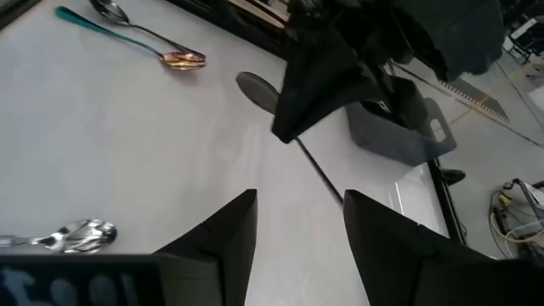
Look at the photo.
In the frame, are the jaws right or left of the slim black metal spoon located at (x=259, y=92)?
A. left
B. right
B
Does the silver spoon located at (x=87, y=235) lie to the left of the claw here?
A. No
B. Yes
B
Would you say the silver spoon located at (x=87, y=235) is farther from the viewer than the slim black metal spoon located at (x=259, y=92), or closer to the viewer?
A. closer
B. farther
A
